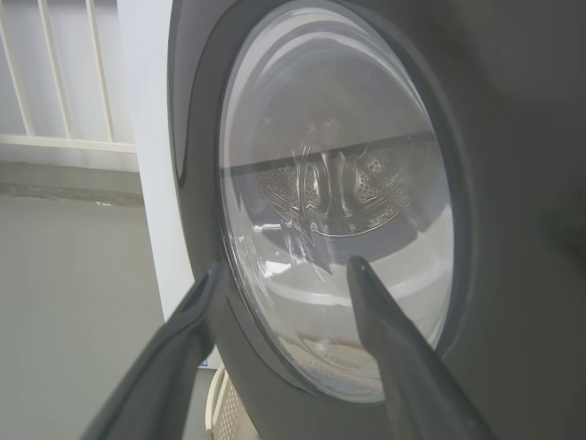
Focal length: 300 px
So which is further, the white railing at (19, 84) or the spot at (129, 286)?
white railing at (19, 84)
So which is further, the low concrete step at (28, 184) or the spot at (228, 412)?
low concrete step at (28, 184)
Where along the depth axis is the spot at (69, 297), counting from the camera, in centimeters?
73.8
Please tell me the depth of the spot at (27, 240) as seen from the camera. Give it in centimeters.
90.1
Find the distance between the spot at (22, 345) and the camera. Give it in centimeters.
61.2
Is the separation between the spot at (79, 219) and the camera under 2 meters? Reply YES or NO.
YES.
